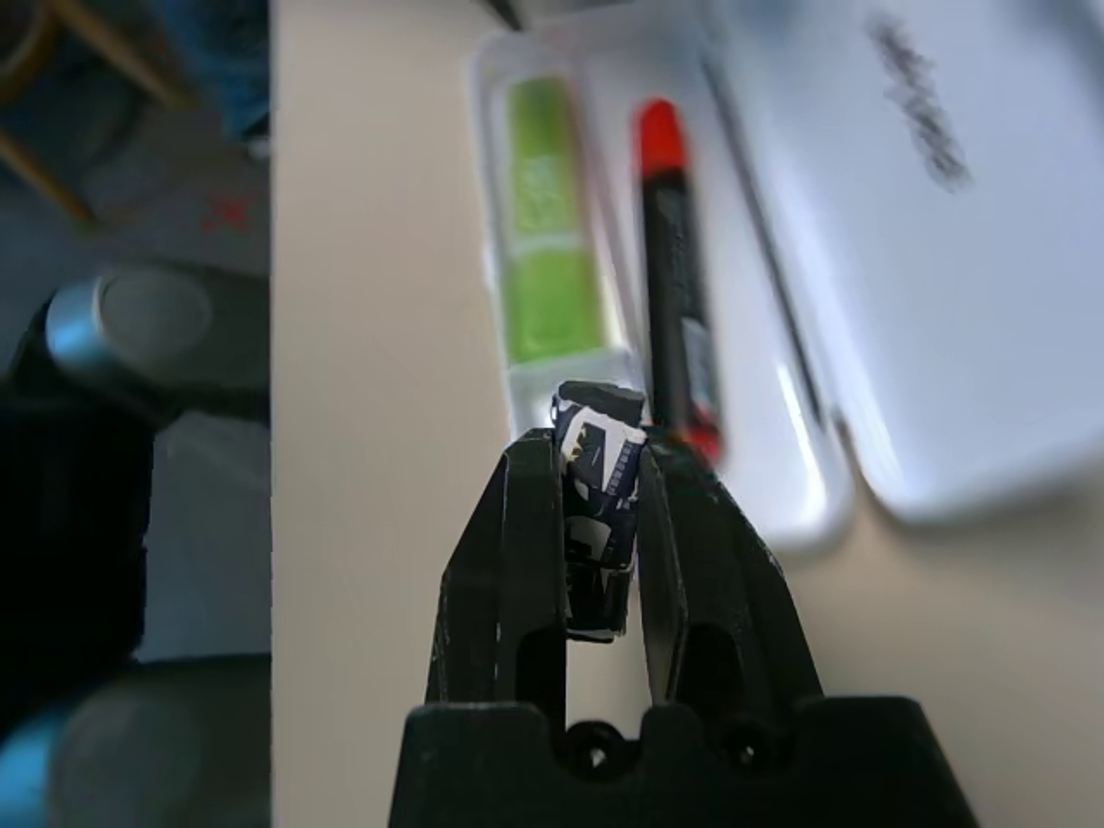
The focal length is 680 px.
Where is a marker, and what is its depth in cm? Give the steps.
Location: (683, 375)
Edge pixels: (648, 286), (701, 281)
Size in pixels = √((701 - 648)² + (286 - 281)²) = 53 px
True size ≈ 1.5 cm
Depth = focal length × true size / size in pixels = 680 × 1.5 / 53 = 19.2 cm
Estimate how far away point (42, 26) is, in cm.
122.9
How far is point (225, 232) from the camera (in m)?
1.10
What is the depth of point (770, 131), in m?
0.20
